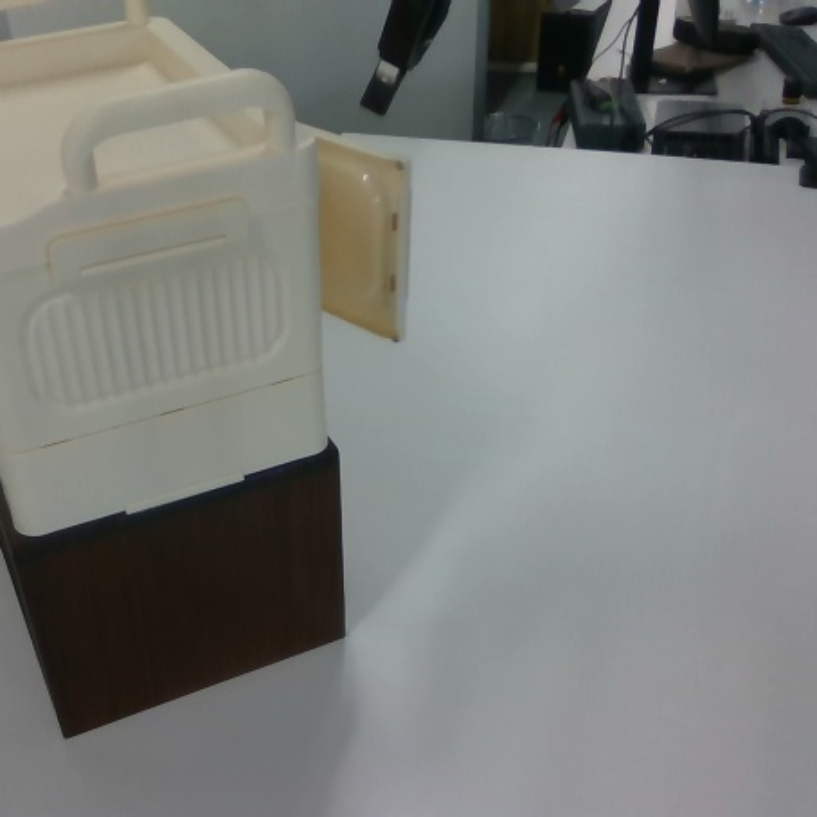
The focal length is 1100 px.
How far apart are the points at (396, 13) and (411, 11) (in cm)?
1.2
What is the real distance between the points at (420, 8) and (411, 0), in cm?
0.8
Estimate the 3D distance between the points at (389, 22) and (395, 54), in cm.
2.9
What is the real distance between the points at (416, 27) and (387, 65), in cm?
5.3
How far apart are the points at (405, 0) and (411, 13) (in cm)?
1.0
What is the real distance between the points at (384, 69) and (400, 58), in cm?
2.3
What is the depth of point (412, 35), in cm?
82.5
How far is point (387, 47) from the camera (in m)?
0.848
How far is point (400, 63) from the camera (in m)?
0.863
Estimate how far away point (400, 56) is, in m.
0.847
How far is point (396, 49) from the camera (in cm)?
84.6
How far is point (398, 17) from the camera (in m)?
0.821
